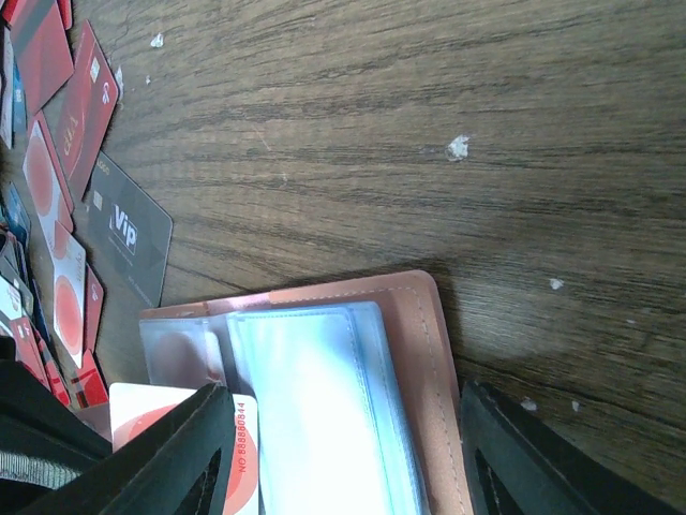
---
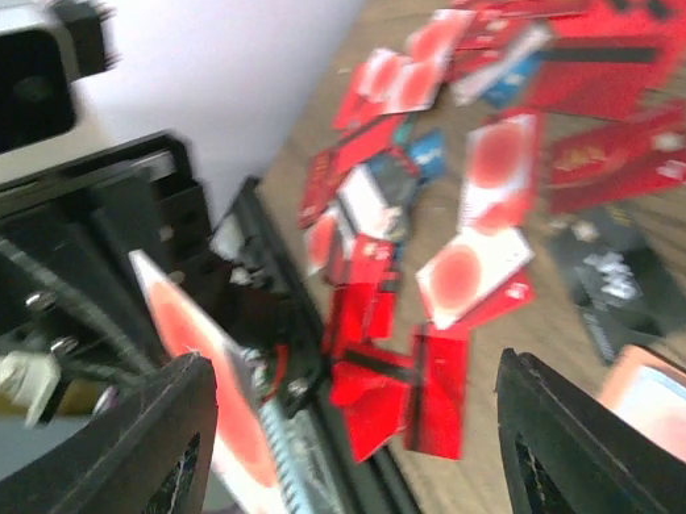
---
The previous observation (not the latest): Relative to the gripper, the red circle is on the left.
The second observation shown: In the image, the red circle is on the right.
